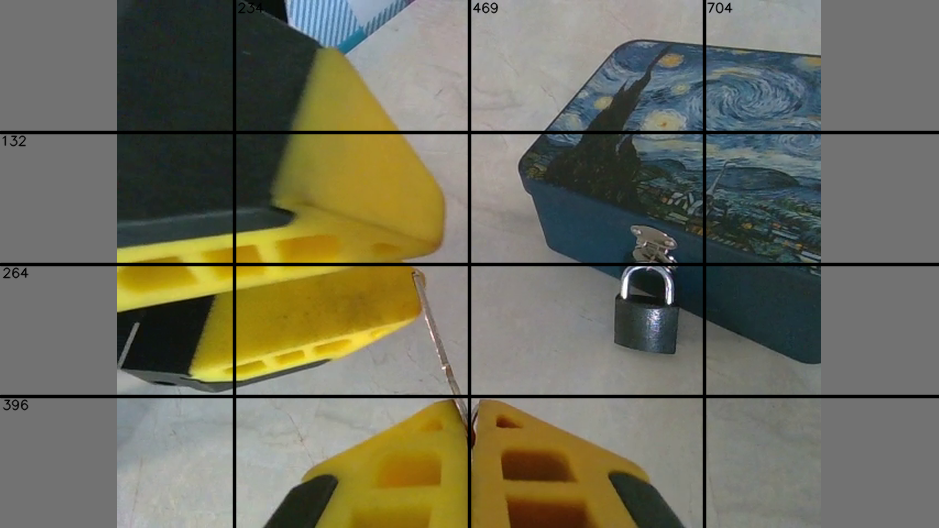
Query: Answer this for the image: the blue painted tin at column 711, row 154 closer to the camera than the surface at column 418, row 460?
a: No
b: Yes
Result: a
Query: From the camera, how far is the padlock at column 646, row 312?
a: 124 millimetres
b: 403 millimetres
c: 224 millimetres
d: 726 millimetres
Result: c
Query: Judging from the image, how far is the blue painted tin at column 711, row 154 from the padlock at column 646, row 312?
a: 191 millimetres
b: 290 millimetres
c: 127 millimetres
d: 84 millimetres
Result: d
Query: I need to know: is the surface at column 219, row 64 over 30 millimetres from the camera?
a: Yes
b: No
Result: a
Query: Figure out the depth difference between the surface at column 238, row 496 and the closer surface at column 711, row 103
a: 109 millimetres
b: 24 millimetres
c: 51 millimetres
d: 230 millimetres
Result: c
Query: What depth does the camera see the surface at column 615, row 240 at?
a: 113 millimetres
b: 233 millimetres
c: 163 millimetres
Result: b
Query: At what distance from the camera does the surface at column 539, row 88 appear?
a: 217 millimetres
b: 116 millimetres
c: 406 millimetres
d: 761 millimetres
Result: c
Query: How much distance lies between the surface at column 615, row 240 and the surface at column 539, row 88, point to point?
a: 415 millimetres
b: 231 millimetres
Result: b
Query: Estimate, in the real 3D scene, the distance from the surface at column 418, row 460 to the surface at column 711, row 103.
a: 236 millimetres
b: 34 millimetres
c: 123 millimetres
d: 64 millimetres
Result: a
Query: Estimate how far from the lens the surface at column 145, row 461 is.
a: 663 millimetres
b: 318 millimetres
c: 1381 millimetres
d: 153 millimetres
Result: b
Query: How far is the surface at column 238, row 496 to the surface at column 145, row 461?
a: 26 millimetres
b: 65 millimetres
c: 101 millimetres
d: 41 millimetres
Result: c
